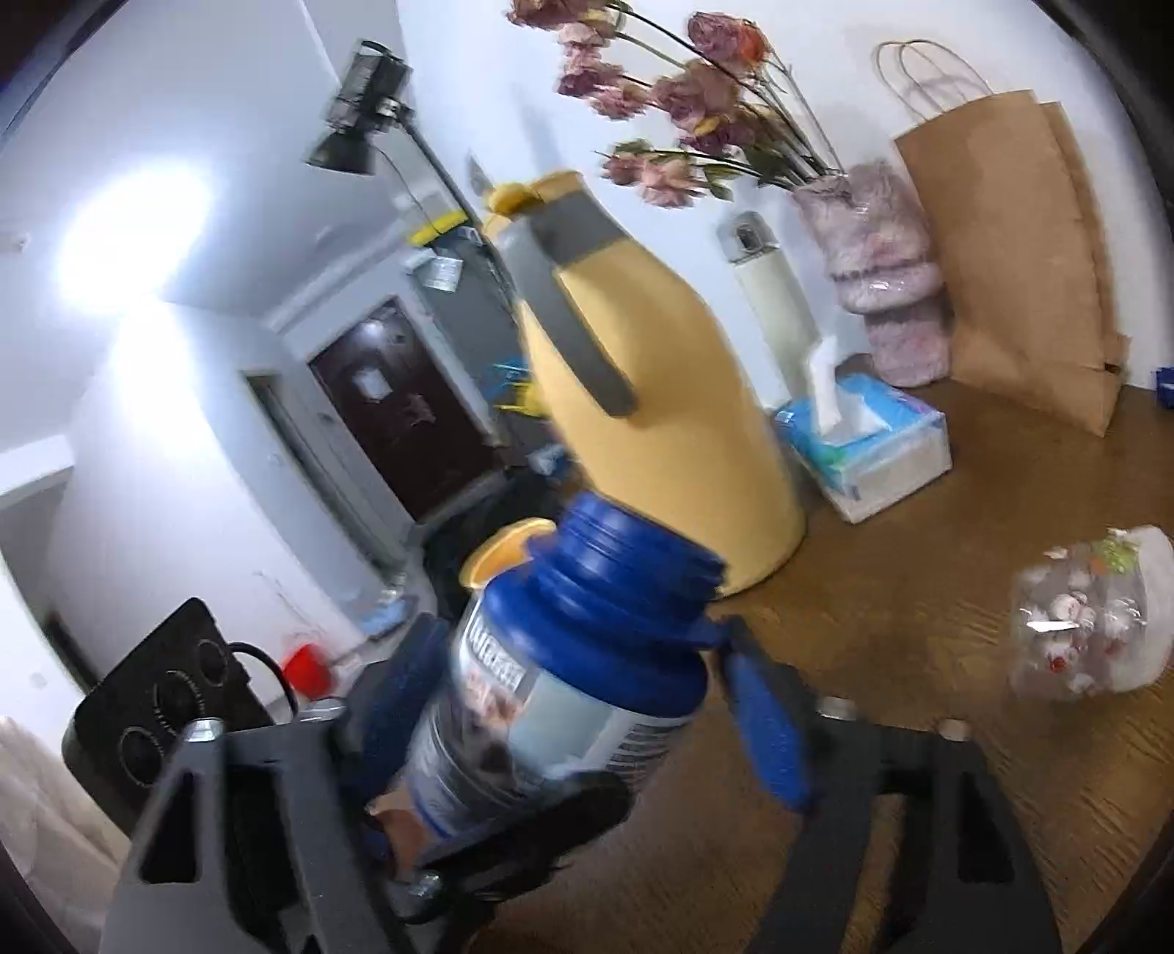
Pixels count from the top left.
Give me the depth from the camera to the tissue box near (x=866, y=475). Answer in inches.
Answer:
10.6 inches.
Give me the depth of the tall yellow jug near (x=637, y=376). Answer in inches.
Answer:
9.6 inches.
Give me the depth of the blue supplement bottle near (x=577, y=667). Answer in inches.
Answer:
3.4 inches.
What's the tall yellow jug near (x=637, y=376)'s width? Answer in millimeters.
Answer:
125 millimeters.
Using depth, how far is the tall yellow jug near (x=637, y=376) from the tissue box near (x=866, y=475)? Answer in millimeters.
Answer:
178 millimeters.
